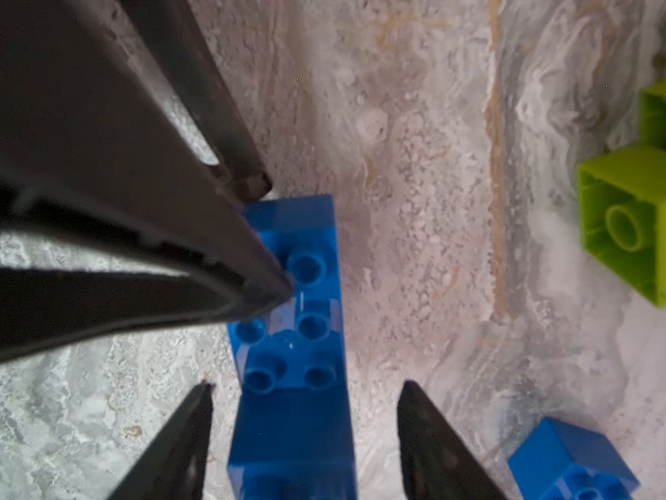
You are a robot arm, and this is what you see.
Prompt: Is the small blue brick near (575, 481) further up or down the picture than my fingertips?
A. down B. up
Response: A

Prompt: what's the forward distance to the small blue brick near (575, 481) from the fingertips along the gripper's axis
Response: 1.8 cm

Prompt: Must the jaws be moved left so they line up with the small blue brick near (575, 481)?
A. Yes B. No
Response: B

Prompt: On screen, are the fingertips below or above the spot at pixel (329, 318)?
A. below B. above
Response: A

